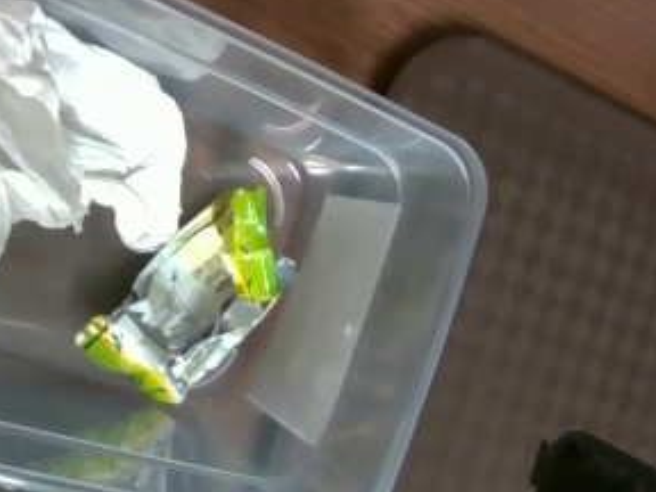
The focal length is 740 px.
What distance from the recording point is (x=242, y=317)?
281 millimetres

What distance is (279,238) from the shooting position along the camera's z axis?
314 mm

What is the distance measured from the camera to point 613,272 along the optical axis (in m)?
0.414

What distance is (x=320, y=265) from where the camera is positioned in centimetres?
30.0

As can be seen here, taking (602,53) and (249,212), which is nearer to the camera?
(249,212)

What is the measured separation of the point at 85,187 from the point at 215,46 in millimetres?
81

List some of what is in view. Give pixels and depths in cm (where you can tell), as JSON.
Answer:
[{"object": "clear tub", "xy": [422, 258]}, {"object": "green-and-white wrapper", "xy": [190, 292], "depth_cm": 29.1}]

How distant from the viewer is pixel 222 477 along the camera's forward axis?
0.238 m

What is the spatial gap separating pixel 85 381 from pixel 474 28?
237mm

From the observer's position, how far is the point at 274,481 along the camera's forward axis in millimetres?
254

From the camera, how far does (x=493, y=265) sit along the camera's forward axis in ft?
1.229

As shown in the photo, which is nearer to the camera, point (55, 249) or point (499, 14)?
point (55, 249)

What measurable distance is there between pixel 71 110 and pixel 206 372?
4.88 inches

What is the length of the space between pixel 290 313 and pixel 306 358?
0.032 metres

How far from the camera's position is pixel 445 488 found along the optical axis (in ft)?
1.224

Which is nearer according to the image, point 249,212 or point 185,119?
point 249,212

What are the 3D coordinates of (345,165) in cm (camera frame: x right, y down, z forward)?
(0.5, -3.0, 28.0)

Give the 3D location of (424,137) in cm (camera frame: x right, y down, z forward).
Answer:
(2.8, -3.3, 23.4)
